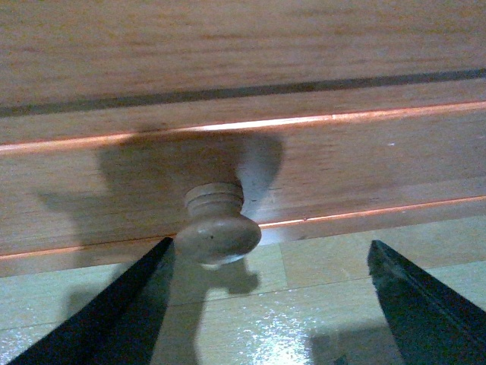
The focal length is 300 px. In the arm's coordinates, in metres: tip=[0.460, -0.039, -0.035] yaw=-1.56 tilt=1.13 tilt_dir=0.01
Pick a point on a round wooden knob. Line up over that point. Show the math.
Round wooden knob: at (219, 228)
Going straight down, the gripper lands at: (240, 355)
Gap right in the picture ≈ -0.016 m
Gap up in the picture ≈ -0.005 m, ignoring height (the point only appears above the landing spot because of the viewpoint)
Picture right, in the arm's axes = (cos(yaw), sin(yaw)) = (cos(-1.56), sin(-1.56)) = (0.011, -1.000)
Picture up, in the arm's axes = (-sin(yaw), cos(yaw)) = (1.000, 0.011)
Move = gap right × picture right + gap up × picture up = -0.016 × (0.011, -1.000) + (-0.005) × (1.000, 0.011) = (-0.005, 0.016) m
Target = tip + move = (0.460, -0.039) + (-0.005, 0.016) = (0.455, -0.023) m
Distance to move = √((-0.005)² + 0.016²) = 0.017 m
Lined up to begin with (within 0.02 m)? 0.017 < 0.02, so yes
